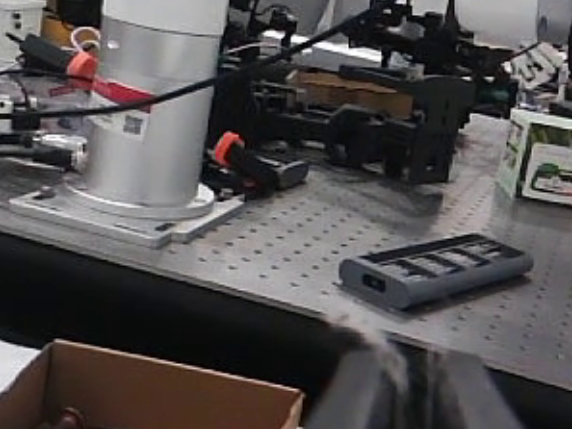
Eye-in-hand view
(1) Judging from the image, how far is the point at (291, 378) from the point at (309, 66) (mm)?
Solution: Approximately 755 mm.
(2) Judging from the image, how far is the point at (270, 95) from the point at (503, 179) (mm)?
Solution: Approximately 299 mm.
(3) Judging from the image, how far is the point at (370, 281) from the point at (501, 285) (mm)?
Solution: Approximately 136 mm.
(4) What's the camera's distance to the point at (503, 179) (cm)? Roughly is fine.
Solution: Around 112 cm.
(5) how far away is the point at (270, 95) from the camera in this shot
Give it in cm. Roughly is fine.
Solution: Roughly 111 cm.
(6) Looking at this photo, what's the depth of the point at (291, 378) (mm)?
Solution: That's 659 mm.
